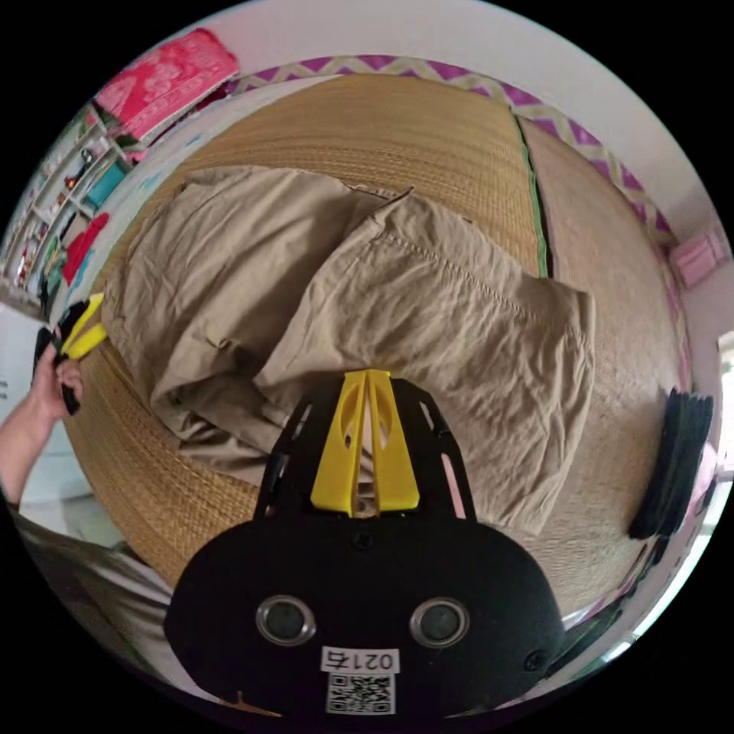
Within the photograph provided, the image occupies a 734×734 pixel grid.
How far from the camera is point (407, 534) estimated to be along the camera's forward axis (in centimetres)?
4.6

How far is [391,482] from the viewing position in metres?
0.07

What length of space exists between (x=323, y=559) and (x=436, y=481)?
0.139ft

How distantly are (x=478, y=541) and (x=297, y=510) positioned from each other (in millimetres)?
52

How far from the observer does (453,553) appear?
4.0 centimetres

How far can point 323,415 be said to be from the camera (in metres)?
0.09

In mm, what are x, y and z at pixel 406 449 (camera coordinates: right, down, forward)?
(13, 27, 76)

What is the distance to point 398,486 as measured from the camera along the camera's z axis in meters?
0.06

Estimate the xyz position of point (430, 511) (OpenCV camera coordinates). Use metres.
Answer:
(0.018, 0.041, 0.057)

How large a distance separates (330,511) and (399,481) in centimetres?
2.4

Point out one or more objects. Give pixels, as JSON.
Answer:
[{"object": "straw mat", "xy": [382, 131]}, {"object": "pants", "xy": [367, 306]}]

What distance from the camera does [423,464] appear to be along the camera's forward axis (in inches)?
2.80

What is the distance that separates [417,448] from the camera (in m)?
0.08

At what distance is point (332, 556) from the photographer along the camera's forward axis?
4.1 centimetres
